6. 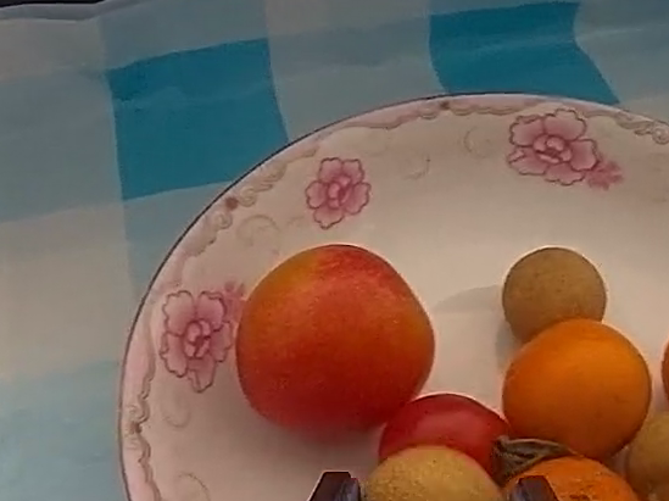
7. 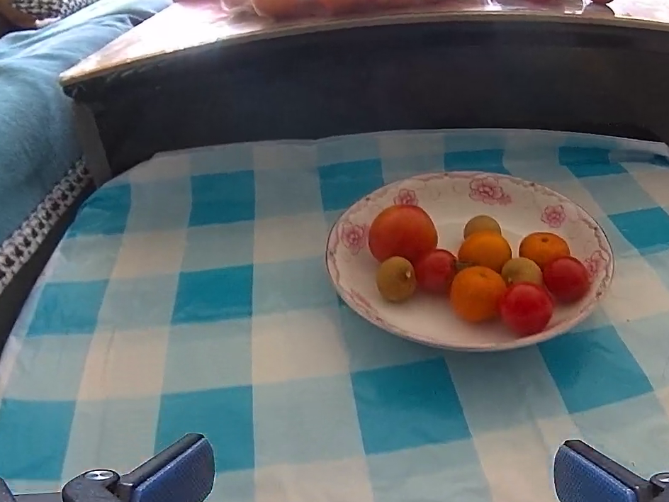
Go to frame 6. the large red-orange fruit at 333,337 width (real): 0.043 meters.
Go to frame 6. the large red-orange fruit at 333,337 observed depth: 0.189 meters.
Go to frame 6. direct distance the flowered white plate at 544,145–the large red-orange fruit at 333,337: 0.098 meters.
